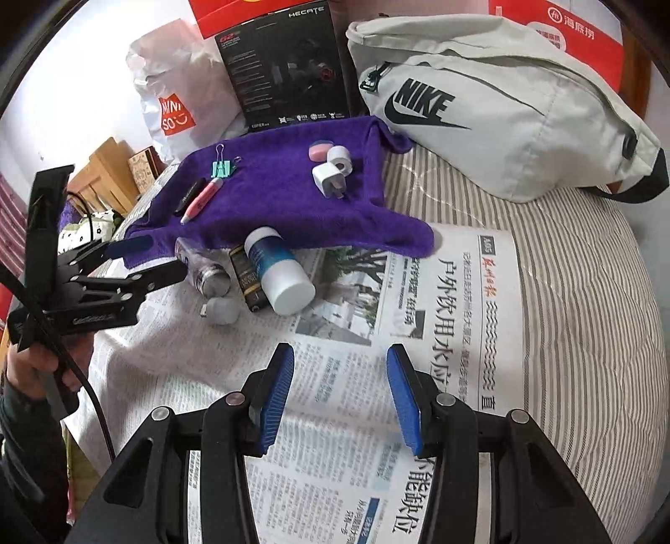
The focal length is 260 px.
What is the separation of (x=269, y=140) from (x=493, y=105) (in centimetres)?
31.5

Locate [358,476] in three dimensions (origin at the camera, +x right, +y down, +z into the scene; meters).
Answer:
(0.011, 0.121, 0.129)

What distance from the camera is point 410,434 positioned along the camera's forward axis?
0.070 meters

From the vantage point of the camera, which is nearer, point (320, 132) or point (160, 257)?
point (160, 257)

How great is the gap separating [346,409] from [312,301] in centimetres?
9.1

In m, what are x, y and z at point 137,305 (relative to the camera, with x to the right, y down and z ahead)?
(-0.130, 0.013, 0.127)

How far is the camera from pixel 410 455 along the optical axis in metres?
0.127

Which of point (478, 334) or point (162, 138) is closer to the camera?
point (478, 334)

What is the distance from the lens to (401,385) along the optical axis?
89mm

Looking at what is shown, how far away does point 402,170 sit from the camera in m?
0.284

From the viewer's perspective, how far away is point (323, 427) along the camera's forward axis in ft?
0.470

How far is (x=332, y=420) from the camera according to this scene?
14.7cm

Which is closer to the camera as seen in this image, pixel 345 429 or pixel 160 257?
pixel 345 429

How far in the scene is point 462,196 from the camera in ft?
0.810

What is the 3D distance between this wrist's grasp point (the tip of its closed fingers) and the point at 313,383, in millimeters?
56

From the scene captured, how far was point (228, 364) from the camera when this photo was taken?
0.616 ft

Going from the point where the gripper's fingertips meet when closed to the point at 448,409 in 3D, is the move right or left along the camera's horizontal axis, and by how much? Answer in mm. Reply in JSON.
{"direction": "right", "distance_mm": 33}

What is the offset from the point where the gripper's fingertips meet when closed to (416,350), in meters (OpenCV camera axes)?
(0.052, 0.010, 0.042)

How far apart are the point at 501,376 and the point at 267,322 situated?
18.5 centimetres

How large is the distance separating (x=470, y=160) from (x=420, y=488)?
303 millimetres

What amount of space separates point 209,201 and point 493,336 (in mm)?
367

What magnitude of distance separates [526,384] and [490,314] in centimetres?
6.2

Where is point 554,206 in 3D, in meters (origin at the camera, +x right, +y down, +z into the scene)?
(0.261, -0.096, 0.222)

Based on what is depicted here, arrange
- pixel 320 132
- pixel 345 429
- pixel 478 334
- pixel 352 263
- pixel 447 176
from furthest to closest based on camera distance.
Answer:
pixel 320 132 > pixel 447 176 > pixel 352 263 > pixel 478 334 > pixel 345 429

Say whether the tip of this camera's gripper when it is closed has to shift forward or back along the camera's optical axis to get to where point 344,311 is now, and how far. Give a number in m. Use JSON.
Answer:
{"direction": "forward", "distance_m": 0.070}

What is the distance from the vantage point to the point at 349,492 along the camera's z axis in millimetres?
124

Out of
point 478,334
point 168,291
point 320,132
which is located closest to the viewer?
point 478,334
